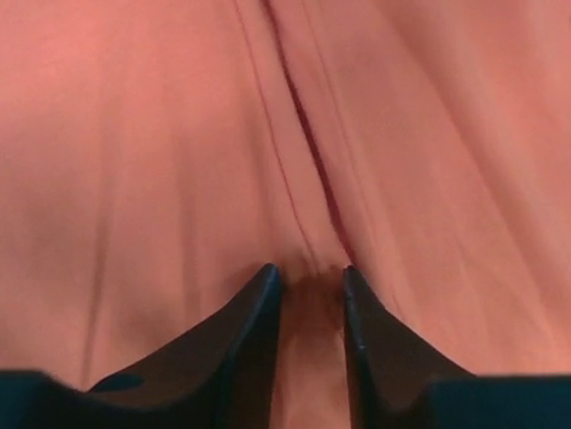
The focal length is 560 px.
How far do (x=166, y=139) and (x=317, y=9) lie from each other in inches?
2.00

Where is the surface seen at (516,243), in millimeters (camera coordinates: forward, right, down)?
(164, 70, 9)

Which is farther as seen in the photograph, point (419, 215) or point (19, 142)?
point (419, 215)

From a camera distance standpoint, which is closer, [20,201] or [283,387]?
[20,201]

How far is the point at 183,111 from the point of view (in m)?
0.14

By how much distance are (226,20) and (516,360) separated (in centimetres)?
13.4

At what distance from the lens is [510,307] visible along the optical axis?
16.8 cm

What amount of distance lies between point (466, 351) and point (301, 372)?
52mm

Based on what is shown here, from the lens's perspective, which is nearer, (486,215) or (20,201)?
(20,201)

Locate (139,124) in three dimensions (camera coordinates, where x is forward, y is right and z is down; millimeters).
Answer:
(140, -36, -22)

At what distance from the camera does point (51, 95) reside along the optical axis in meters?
0.14

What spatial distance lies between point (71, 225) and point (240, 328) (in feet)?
0.21

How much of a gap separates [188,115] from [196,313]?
0.05 m

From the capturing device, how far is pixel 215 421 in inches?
3.03

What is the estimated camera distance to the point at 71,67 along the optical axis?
0.14 metres

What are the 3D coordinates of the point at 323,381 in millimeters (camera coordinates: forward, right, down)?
(162, 11, 49)

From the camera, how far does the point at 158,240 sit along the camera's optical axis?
0.482 feet

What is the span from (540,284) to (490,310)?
18mm

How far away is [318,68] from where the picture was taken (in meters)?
0.14

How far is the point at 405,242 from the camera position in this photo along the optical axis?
0.16m

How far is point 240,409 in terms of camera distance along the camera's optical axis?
0.09 m
